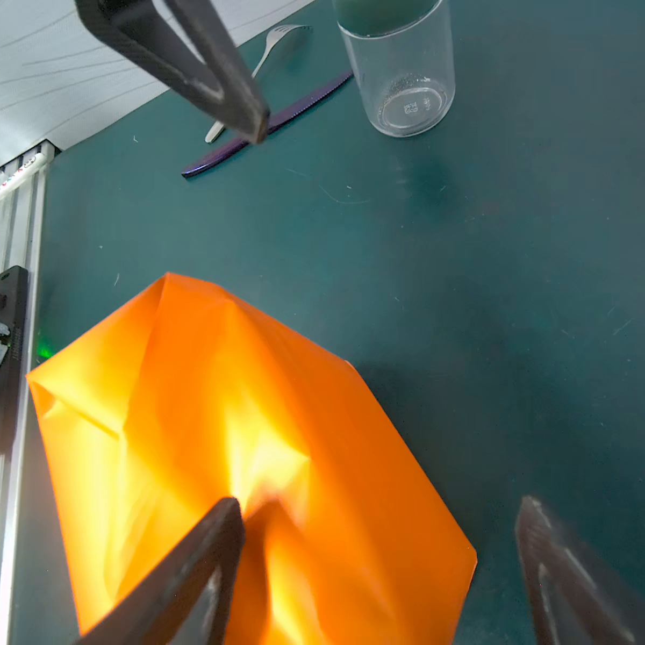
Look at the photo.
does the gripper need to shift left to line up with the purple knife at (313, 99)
yes
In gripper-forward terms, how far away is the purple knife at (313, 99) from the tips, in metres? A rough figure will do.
0.40 m or so.
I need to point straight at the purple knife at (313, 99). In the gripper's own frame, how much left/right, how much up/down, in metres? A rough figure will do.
The alignment correction needed for the purple knife at (313, 99) in the tool frame is 0.06 m to the left and 0.11 m up.
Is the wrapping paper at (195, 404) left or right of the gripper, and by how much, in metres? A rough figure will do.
Roughly 0.05 m to the left for the wrapping paper at (195, 404).
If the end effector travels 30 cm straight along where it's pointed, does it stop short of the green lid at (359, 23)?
no
